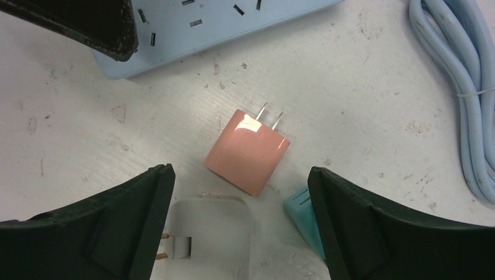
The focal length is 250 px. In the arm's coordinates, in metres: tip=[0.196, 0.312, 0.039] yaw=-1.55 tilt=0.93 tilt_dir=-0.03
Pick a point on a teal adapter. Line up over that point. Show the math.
Teal adapter: pixel (304, 216)
Where the gripper would land: (239, 169)
Error right in the image ≈ 0.037 m
Error up in the image ≈ -0.027 m
Image right, in the arm's axes = (cos(yaw), sin(yaw)) = (cos(-1.55), sin(-1.55)) = (0.021, -1.000)
Image up, in the arm's axes = (-sin(yaw), cos(yaw)) = (1.000, 0.021)
Move = error right × image right + error up × image up = 0.037 × (0.021, -1.000) + (-0.027) × (1.000, 0.021) = (-0.026, -0.038) m
Goal = tip + move = (0.196, 0.312) + (-0.026, -0.038) = (0.170, 0.274) m
Distance to move = √((-0.026)² + (-0.038)²) = 0.046 m
Lined up before the move (within 0.02 m)? 0.046 ≥ 0.02, so no
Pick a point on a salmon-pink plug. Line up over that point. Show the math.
Salmon-pink plug: pixel (247, 151)
Where the gripper would land: (239, 169)
Error right in the image ≈ 0.005 m
Error up in the image ≈ 0.011 m
Image right, in the arm's axes = (cos(yaw), sin(yaw)) = (cos(-1.55), sin(-1.55)) = (0.021, -1.000)
Image up, in the arm's axes = (-sin(yaw), cos(yaw)) = (1.000, 0.021)
Move = error right × image right + error up × image up = 0.005 × (0.021, -1.000) + 0.011 × (1.000, 0.021) = (0.011, -0.005) m
Goal = tip + move = (0.196, 0.312) + (0.011, -0.005) = (0.207, 0.307) m
Distance to move = √(0.011² + (-0.005)²) = 0.012 m
Lined up before the move (within 0.02 m)? 0.012 < 0.02, so yes
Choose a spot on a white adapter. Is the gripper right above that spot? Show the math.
White adapter: pixel (213, 234)
Where the gripper would land: (239, 169)
Error right in the image ≈ -0.017 m
Error up in the image ≈ -0.048 m
Image right, in the arm's axes = (cos(yaw), sin(yaw)) = (cos(-1.55), sin(-1.55)) = (0.021, -1.000)
Image up, in the arm's axes = (-sin(yaw), cos(yaw)) = (1.000, 0.021)
Move = error right × image right + error up × image up = -0.017 × (0.021, -1.000) + (-0.048) × (1.000, 0.021) = (-0.048, 0.016) m
Goal = tip + move = (0.196, 0.312) + (-0.048, 0.016) = (0.148, 0.328) m
Distance to move = √((-0.048)² + 0.016²) = 0.051 m
Lined up (within 0.02 m)? 0.051 ≥ 0.02, so no
